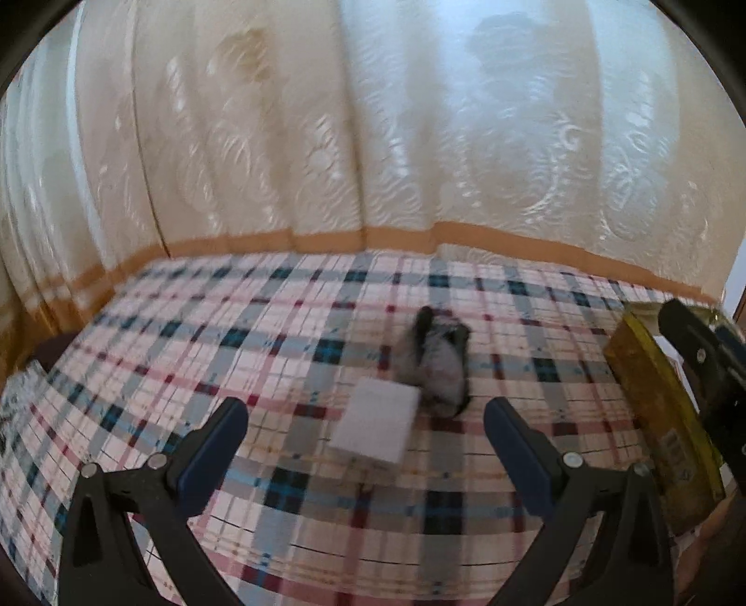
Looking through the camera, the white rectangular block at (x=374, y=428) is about 13.7 cm away.
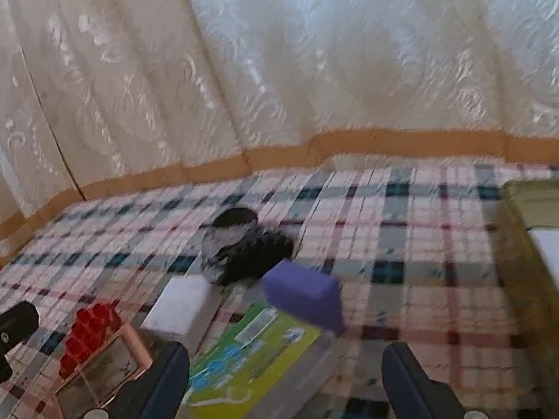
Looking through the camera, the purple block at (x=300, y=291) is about 17.5 cm away.
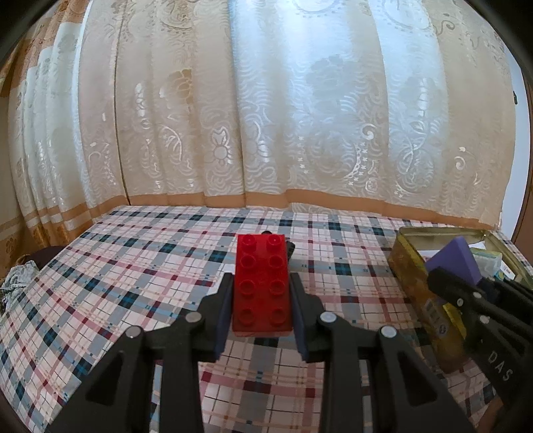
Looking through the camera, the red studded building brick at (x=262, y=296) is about 10.2 cm away.
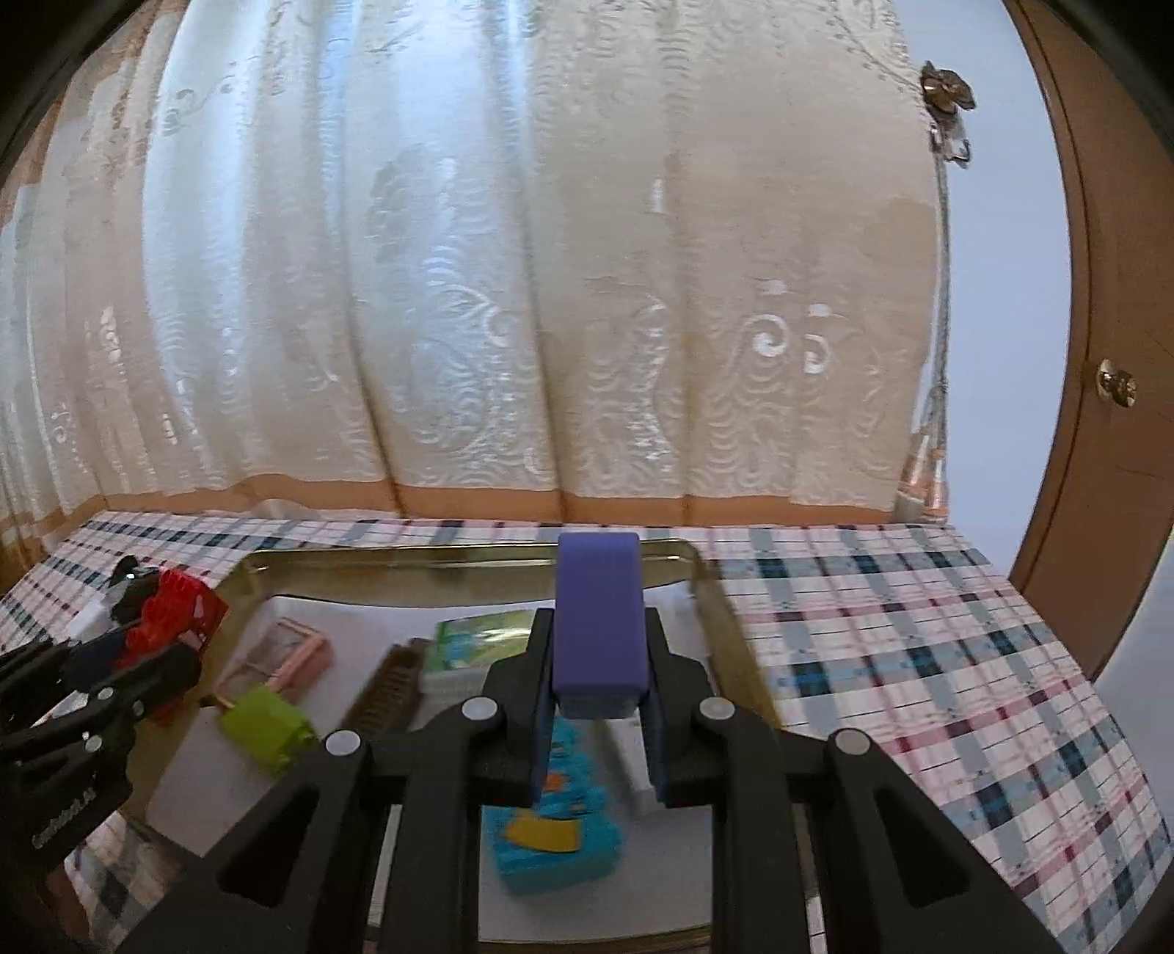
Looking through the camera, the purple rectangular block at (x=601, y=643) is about 9.1 cm away.
